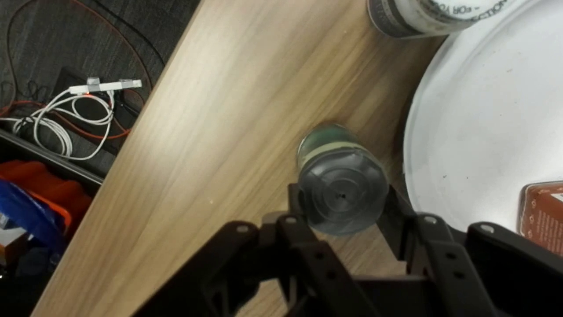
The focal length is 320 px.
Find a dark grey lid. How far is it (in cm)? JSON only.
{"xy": [343, 203], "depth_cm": 15.3}
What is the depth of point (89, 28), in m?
1.223
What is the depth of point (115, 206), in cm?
24.6
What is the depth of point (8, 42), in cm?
125.6
